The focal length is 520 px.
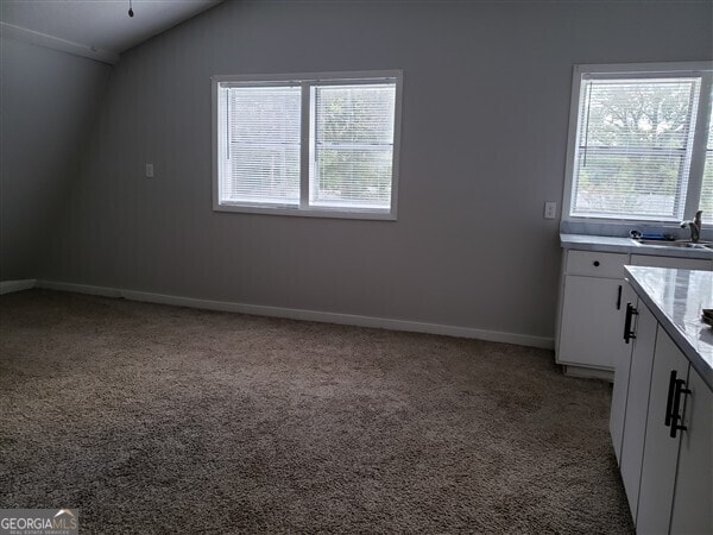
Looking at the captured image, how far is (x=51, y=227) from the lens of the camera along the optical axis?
5.11 meters

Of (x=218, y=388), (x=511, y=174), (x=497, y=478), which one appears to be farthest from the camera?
(x=511, y=174)

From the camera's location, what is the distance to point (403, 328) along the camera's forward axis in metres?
4.23

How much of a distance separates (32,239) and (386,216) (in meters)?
3.47

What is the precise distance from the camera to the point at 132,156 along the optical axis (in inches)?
189

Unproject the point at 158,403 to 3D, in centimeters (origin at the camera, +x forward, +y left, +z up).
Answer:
(284, 109, -75)

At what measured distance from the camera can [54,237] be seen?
5.19 meters

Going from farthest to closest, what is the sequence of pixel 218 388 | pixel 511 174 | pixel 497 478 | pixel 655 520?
pixel 511 174 > pixel 218 388 > pixel 497 478 > pixel 655 520

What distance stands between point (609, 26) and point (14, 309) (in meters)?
5.20

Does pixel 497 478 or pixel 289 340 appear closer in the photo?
pixel 497 478

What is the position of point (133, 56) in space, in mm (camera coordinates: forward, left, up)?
(4617, 1989, 1883)

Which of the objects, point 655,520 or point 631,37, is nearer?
point 655,520

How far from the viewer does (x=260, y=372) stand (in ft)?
10.8

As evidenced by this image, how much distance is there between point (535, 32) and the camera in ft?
11.9

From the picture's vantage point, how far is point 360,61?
13.2 feet

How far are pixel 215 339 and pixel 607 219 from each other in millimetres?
2986

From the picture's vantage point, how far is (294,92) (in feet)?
13.9

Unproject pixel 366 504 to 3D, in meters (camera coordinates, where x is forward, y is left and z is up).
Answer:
(2.01, -0.04, -0.92)

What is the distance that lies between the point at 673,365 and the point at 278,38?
3787 mm

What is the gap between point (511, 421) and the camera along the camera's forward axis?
272cm

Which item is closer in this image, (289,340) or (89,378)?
(89,378)

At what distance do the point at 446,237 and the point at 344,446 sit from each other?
6.80ft

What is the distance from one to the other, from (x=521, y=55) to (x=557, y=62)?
257mm
